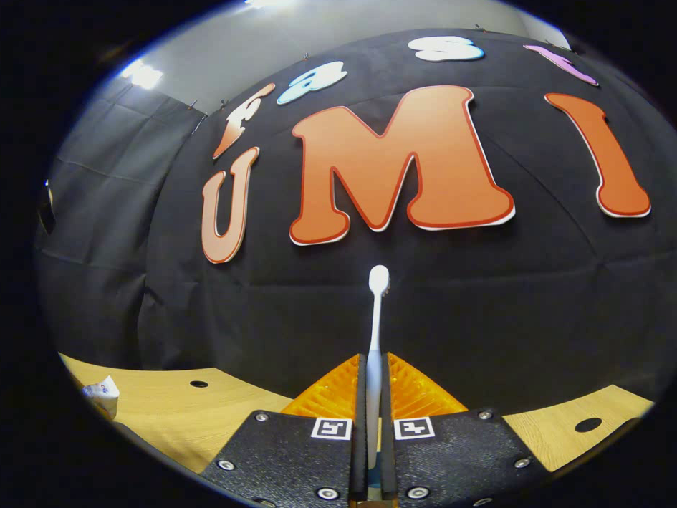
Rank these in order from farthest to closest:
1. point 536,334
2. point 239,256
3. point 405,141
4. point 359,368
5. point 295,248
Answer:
point 239,256, point 295,248, point 405,141, point 536,334, point 359,368

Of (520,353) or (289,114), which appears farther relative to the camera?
(289,114)

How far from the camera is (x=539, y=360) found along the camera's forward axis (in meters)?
0.194

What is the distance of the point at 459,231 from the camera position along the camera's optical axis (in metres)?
0.274

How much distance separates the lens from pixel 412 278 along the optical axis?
305 mm

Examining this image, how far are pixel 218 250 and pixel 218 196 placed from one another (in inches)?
7.10

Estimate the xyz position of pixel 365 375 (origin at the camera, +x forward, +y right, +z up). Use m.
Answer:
(0.104, 0.012, -0.072)

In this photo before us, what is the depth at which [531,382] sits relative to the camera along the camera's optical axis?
0.629 feet

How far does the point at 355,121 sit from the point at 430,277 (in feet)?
1.102

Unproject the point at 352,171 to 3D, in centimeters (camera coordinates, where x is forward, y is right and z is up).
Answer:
(35.5, 2.0, 15.3)

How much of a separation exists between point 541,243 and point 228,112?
1.101m

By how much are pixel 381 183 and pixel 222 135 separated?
711 mm

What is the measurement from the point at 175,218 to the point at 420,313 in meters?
0.958

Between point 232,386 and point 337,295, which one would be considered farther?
point 232,386

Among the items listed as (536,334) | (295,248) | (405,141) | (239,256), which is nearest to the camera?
(536,334)

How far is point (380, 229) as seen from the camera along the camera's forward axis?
33.1cm

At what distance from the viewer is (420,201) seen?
0.299 m

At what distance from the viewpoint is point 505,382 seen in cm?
21.5

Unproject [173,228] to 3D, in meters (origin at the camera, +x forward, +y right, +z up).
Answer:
(0.754, -0.679, 0.121)

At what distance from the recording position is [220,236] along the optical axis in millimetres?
548

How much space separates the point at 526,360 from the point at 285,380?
1.505 feet

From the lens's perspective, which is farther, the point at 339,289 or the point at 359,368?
the point at 339,289

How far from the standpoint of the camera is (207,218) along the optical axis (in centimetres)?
60.5
